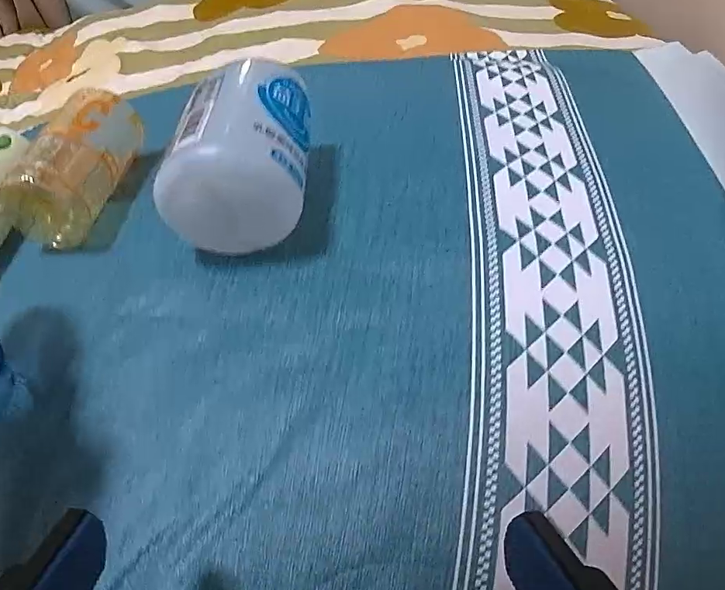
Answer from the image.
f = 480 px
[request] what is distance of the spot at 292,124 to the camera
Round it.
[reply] 0.19 m
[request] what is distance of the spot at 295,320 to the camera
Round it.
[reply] 0.19 m
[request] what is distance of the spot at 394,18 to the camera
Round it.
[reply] 0.73 m
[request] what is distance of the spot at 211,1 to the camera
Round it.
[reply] 0.90 m
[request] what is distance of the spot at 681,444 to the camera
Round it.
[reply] 0.14 m
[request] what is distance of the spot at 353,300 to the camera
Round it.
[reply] 0.19 m
